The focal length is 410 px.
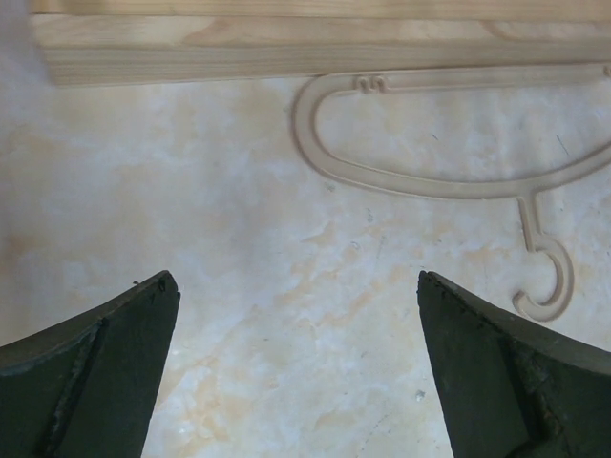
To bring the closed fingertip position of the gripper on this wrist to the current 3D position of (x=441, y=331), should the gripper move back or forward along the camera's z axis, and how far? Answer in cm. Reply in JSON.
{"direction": "back", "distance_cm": 2.4}

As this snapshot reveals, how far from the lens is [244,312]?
27.1cm

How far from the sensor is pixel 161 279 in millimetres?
136

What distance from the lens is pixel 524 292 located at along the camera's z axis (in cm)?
36.7

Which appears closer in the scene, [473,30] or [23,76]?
[23,76]

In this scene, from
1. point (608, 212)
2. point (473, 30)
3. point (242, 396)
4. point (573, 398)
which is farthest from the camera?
point (608, 212)

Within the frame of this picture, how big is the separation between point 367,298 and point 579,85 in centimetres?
31.4

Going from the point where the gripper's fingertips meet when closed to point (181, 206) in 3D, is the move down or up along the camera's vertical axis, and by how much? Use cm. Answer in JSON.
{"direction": "up", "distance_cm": 3.3}

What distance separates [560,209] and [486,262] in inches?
4.17

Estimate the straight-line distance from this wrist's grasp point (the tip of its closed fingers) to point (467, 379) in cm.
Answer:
6.5

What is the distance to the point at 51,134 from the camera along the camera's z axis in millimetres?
232

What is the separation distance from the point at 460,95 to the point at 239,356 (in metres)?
0.275

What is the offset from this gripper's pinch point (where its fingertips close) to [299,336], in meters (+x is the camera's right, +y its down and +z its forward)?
(-0.001, 0.055, 0.136)

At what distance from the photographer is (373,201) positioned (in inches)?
12.32

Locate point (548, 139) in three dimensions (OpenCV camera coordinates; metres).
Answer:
(0.228, -0.084, 0.389)

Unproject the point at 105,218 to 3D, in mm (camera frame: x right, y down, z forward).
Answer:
(-119, -6, 242)

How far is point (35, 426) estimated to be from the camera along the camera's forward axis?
0.069m

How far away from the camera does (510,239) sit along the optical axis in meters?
0.365

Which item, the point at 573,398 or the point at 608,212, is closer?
the point at 573,398

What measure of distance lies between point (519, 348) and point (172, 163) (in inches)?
8.91

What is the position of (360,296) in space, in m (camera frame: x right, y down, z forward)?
(0.040, 0.050, 0.305)

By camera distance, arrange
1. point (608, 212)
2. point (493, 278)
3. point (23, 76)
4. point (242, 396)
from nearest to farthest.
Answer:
point (23, 76) → point (242, 396) → point (493, 278) → point (608, 212)

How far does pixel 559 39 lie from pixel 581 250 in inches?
7.75

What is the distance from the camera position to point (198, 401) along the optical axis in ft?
0.843

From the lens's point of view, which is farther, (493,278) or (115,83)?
(493,278)

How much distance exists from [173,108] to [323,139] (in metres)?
0.105

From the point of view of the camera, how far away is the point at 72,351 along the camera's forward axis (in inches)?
3.16
